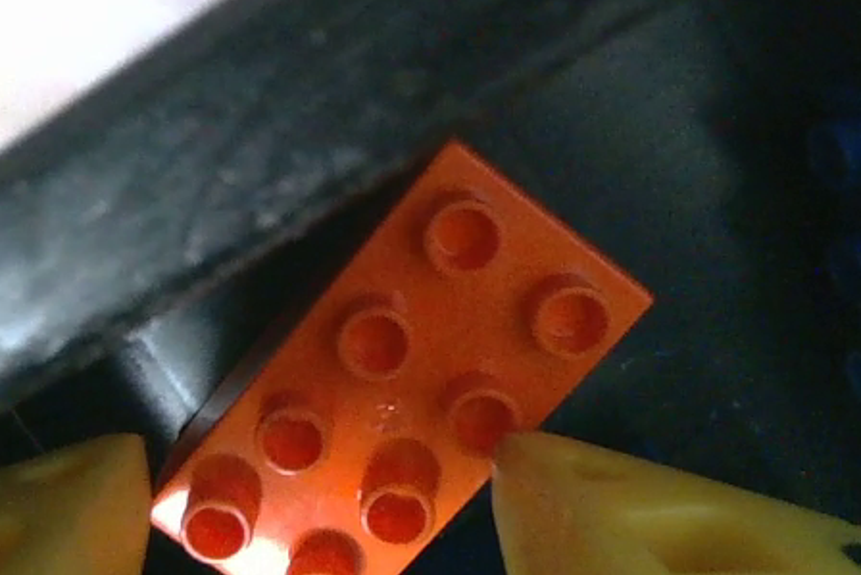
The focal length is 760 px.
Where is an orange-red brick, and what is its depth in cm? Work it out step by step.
Location: (410, 406)
Edges: (298, 323), (487, 480)
Apparent size = sqrt((487 - 298)^2 + (480 - 323)^2) = 246 px
Physical size ≈ 3.1 cm
Depth = focal length * physical size / apparent size = 760 * 3.1 / 246 = 9.6 cm
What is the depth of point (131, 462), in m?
0.085
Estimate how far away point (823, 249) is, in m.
0.112
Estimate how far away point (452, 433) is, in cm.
9.0
